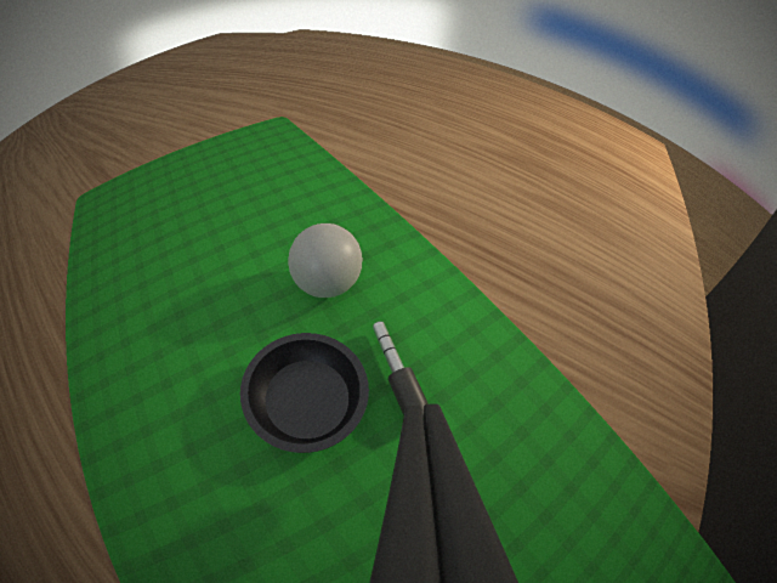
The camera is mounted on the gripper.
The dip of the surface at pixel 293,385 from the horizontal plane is 0 deg.
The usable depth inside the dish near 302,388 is 1.1 cm.
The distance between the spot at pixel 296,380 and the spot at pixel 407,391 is 5.3 cm.
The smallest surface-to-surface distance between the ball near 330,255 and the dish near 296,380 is 2.2 cm.
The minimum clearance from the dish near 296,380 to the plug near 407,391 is 1.1 cm.
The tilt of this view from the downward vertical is 39 deg.
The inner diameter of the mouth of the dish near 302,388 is 5.0 cm.
